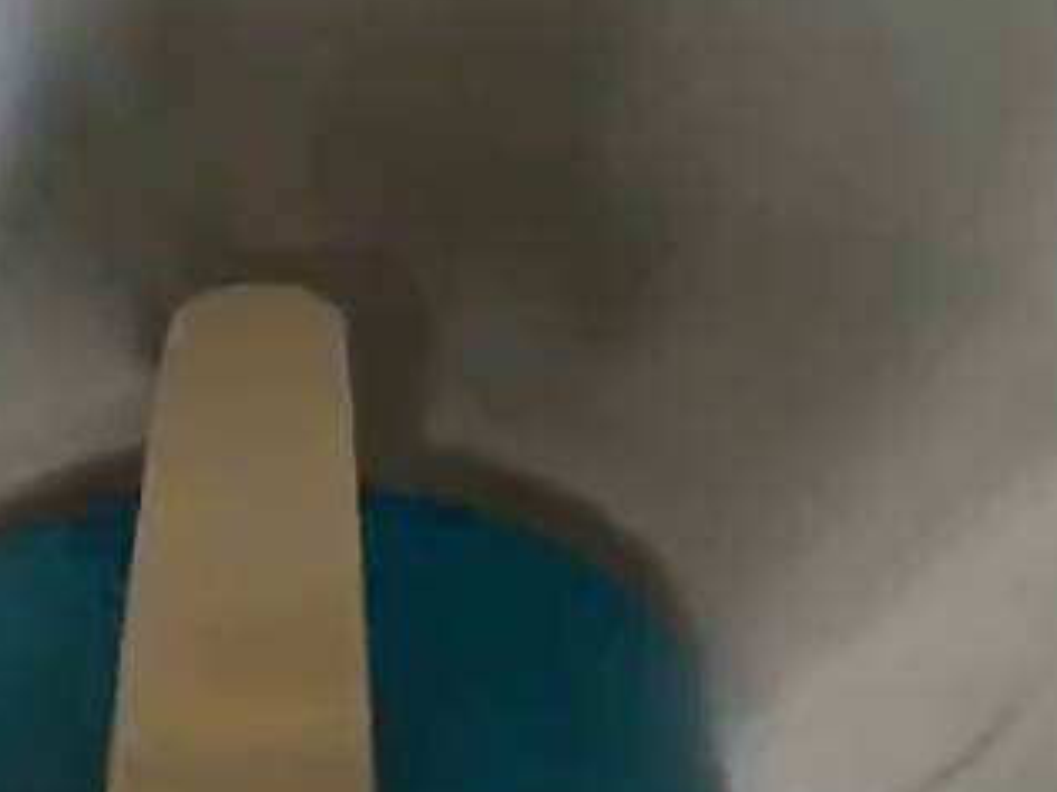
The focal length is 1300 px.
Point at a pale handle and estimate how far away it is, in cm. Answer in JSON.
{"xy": [236, 639], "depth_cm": 17.9}
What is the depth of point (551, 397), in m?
0.273
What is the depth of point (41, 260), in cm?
24.1
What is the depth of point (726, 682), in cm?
34.4
